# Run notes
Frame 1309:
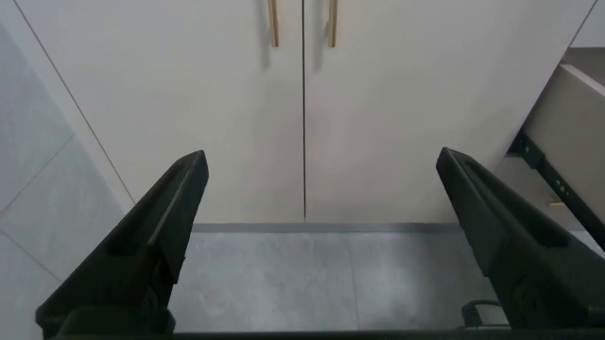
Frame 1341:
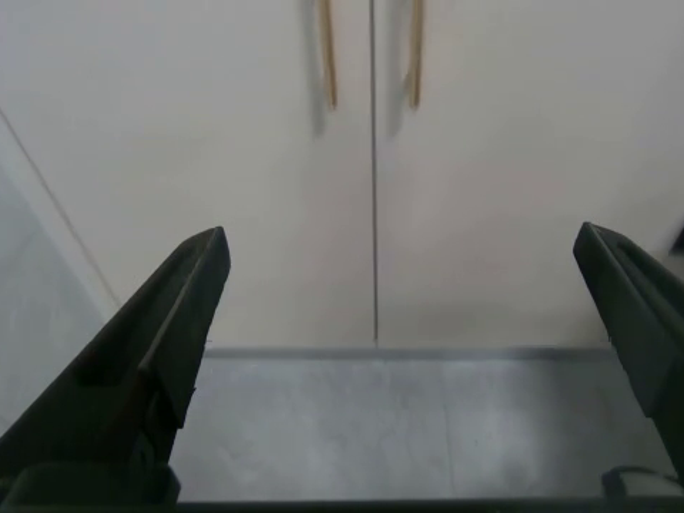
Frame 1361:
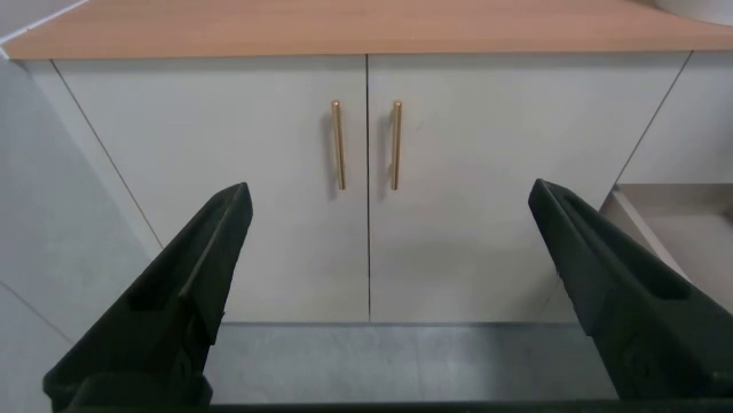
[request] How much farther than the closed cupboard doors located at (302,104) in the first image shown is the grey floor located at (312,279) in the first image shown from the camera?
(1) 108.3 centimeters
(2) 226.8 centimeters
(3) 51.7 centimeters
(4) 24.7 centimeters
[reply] 4
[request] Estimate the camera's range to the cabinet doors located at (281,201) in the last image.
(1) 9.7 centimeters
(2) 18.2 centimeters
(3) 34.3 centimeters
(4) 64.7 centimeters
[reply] 4
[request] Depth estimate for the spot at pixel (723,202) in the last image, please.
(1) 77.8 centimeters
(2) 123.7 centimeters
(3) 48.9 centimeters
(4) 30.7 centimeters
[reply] 1
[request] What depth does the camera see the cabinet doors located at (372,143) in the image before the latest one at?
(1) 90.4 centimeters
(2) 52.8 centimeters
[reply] 2
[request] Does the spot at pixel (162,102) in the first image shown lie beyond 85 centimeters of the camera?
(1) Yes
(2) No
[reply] 2
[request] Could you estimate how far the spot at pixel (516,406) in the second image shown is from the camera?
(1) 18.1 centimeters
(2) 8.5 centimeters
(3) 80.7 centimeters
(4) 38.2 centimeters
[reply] 3
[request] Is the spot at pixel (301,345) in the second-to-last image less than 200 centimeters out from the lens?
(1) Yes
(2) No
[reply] 1
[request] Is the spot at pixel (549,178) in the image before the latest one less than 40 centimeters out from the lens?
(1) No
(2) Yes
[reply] 1
